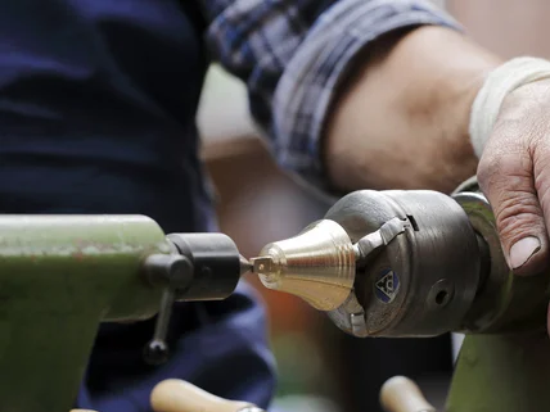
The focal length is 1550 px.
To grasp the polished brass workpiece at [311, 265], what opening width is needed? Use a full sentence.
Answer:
To grasp the polished brass workpiece at [311, 265], the gripper must open about 6 cm.
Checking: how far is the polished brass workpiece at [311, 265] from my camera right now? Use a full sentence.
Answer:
The polished brass workpiece at [311, 265] has a depth from the camera of 104 cm.
